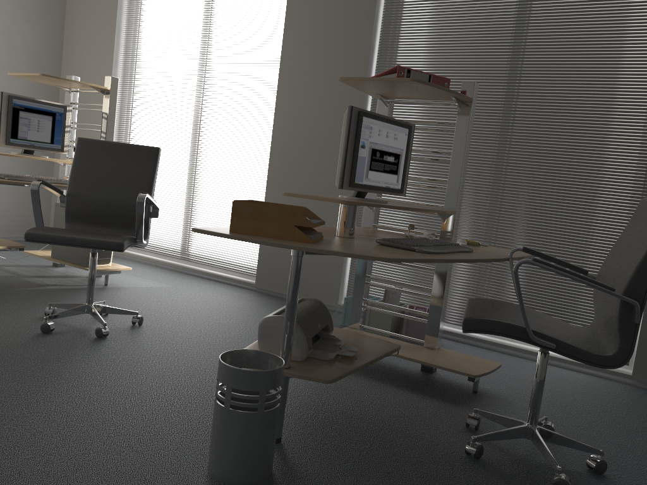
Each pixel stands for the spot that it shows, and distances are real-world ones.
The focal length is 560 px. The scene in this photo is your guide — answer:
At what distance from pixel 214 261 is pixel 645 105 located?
3554 millimetres

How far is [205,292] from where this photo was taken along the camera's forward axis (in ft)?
14.4

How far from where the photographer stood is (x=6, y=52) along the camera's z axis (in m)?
5.38

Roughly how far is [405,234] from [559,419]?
1.14 m

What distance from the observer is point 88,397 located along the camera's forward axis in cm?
221

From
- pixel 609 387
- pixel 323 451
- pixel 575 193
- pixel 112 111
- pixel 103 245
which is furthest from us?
pixel 112 111

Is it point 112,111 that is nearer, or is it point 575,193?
point 575,193

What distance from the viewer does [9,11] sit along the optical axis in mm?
5352

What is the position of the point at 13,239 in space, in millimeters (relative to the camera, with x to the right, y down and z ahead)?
(-3157, -35, 5708)

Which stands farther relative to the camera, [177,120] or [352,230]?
[177,120]

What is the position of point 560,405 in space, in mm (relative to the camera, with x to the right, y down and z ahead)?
(1182, 813, 2799)

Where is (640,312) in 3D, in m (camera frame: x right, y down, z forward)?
(1.03, 0.23, 1.82)

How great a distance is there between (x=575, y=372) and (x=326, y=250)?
91.8 inches

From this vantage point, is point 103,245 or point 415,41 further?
point 415,41

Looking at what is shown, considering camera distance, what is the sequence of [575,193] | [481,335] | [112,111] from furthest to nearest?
[112,111], [481,335], [575,193]

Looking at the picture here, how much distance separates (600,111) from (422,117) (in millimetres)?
1146

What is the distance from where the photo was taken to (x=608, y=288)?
1805mm

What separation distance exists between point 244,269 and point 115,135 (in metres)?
2.06

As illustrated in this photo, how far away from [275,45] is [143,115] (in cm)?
173

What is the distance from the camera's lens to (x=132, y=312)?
10.6 feet

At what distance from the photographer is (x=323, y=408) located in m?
2.38

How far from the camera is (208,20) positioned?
4.99 metres

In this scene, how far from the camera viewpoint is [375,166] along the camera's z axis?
2.68m
